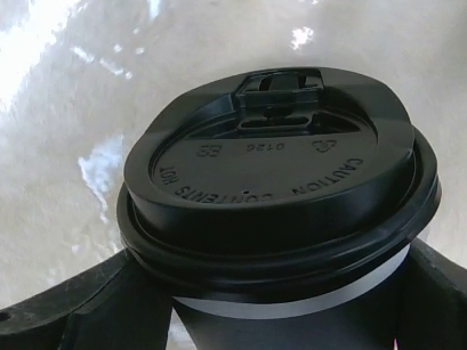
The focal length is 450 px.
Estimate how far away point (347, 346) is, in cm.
11.3
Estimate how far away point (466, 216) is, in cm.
21.4
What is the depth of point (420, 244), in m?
0.124
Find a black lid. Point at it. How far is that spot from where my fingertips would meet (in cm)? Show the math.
Where the fingertips would meet: pixel (282, 236), depth ≈ 14.9 cm
Black lid: pixel (273, 163), depth ≈ 10.7 cm
Ahead = object depth - fingertip depth = 10.7 - 14.9 = -4.2 cm
Right of the fingertips ≈ -0.2 cm
Down from the fingertips ≈ -2.2 cm
Distance = sqrt(ahead^2 + right^2 + down^2) = sqrt((-4.2)^2 + (-0.2)^2 + (-2.2)^2) = 4.7 cm
